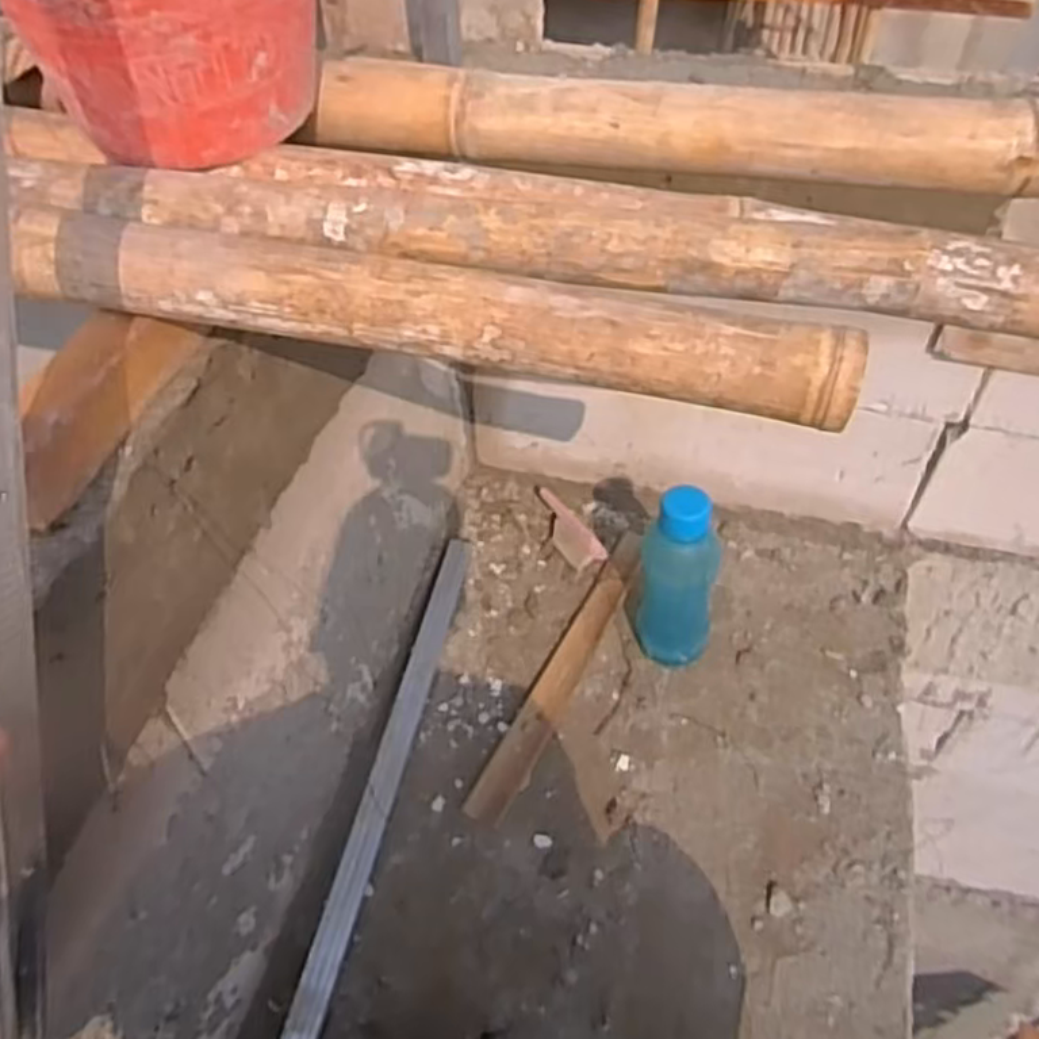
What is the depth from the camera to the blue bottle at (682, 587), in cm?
107.0
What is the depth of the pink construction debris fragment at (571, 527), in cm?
127.6
